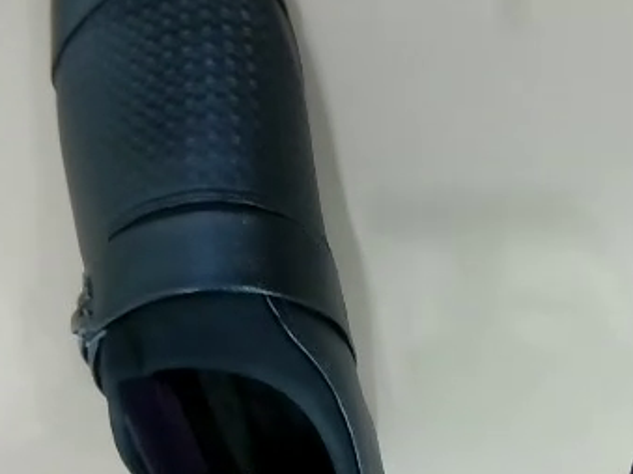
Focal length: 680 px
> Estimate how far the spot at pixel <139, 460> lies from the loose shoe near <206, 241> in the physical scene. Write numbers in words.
seven centimetres
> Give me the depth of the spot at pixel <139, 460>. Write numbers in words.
eighteen centimetres
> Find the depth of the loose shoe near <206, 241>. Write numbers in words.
sixteen centimetres
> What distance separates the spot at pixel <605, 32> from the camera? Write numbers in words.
twenty-two centimetres
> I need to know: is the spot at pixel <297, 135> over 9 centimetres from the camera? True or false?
true
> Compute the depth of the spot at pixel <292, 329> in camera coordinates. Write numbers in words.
sixteen centimetres
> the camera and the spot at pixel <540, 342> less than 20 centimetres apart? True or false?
false
